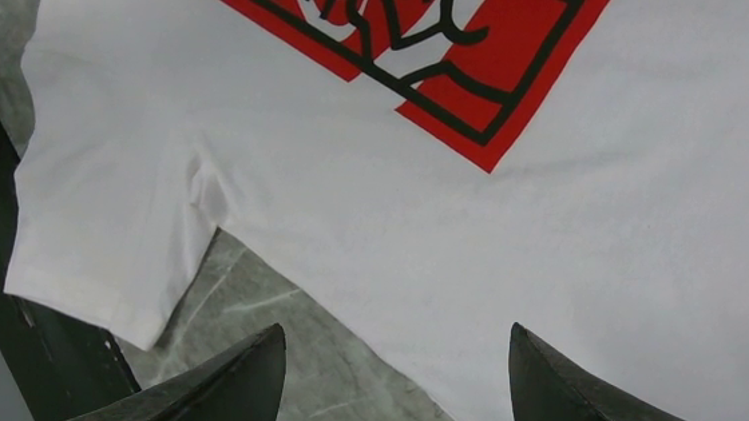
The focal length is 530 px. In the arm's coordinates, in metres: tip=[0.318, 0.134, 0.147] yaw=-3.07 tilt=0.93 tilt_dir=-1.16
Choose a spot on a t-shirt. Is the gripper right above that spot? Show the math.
T-shirt: at (573, 147)
Spot straight below the gripper: (511, 307)
Offset right in the image ≈ 0.031 m
Offset up in the image ≈ 0.080 m
Image right, in the arm's axes = (cos(yaw), sin(yaw)) = (cos(-3.07), sin(-3.07)) = (-0.997, -0.072)
Image up, in the arm's axes = (-sin(yaw), cos(yaw)) = (0.072, -0.997)
Move = offset right × image right + offset up × image up = 0.031 × (-0.997, -0.072) + 0.080 × (0.072, -0.997) = (-0.025, -0.082) m
Goal = tip + move = (0.318, 0.134) + (-0.025, -0.082) = (0.293, 0.052) m
Distance to move = √((-0.025)² + (-0.082)²) = 0.086 m
Lined up (within 0.02 m)? 0.086 ≥ 0.02, so no
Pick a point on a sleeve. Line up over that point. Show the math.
Sleeve: at (113, 234)
Spot straight below the gripper: (511, 307)
Offset right in the image ≈ -0.302 m
Offset up in the image ≈ 0.045 m
Image right, in the arm's axes = (cos(yaw), sin(yaw)) = (cos(-3.07), sin(-3.07)) = (-0.997, -0.072)
Image up, in the arm's axes = (-sin(yaw), cos(yaw)) = (0.072, -0.997)
Move = offset right × image right + offset up × image up = -0.302 × (-0.997, -0.072) + 0.045 × (0.072, -0.997) = (0.304, -0.023) m
Goal = tip + move = (0.318, 0.134) + (0.304, -0.023) = (0.622, 0.111) m
Distance to move = √(0.304² + (-0.023)²) = 0.305 m
Lined up already (within 0.02 m)? 0.305 ≥ 0.02, so no
